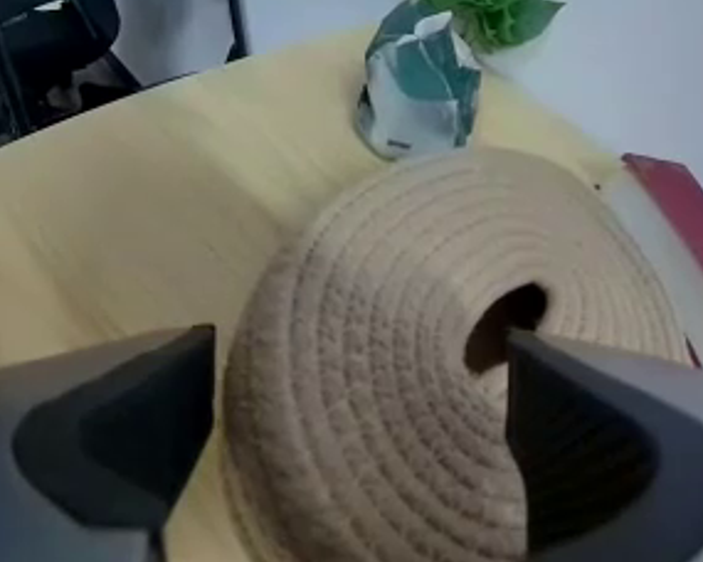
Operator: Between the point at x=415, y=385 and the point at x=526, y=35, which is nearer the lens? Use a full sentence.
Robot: Looking at the point at x=526, y=35 and the point at x=415, y=385, what sits nearer the lens is the point at x=415, y=385.
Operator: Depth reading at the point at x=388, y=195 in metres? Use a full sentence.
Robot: Looking through the camera, the point at x=388, y=195 is about 0.138 m away.
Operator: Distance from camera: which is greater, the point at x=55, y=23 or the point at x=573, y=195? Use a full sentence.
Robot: In this photo, of the point at x=55, y=23 and the point at x=573, y=195, the more distant one is the point at x=55, y=23.
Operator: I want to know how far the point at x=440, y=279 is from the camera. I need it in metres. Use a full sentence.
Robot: The depth of the point at x=440, y=279 is 0.135 m.
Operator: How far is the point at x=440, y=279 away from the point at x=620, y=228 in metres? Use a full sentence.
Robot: The 3D distance between the point at x=440, y=279 and the point at x=620, y=228 comes to 0.128 m.
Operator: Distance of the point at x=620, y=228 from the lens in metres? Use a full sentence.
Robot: The camera depth at the point at x=620, y=228 is 0.182 m.
